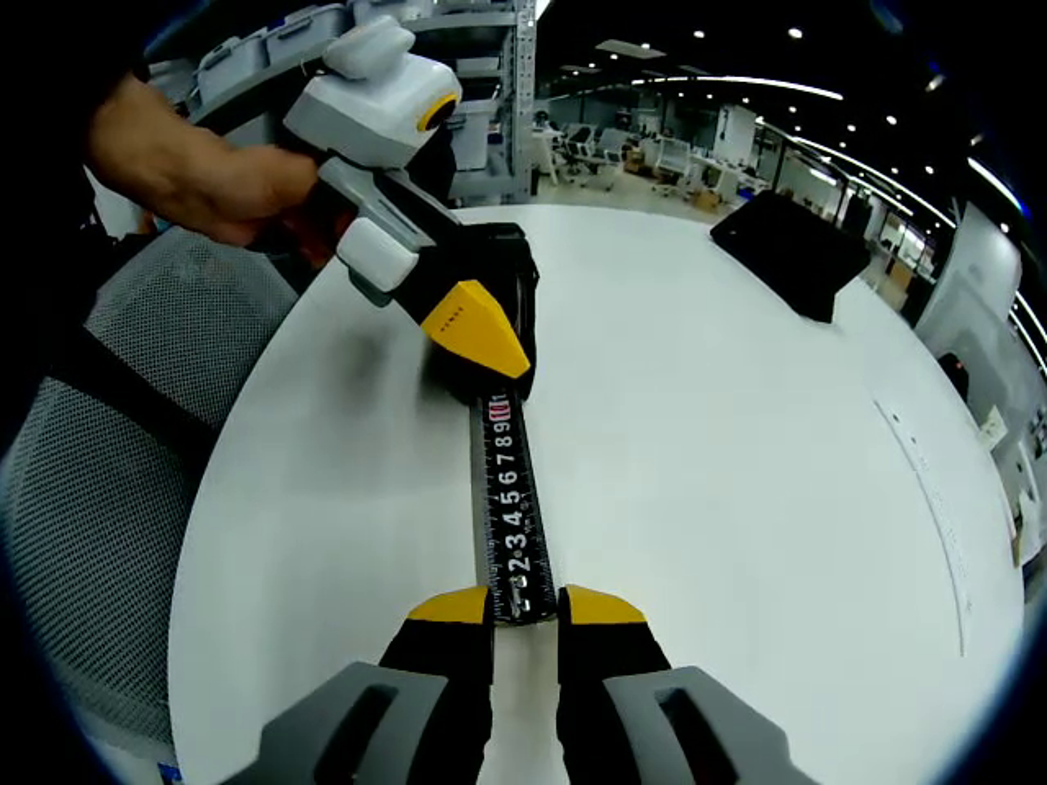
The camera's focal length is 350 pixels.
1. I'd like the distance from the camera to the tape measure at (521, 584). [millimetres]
110
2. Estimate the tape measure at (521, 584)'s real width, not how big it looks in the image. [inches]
0.9
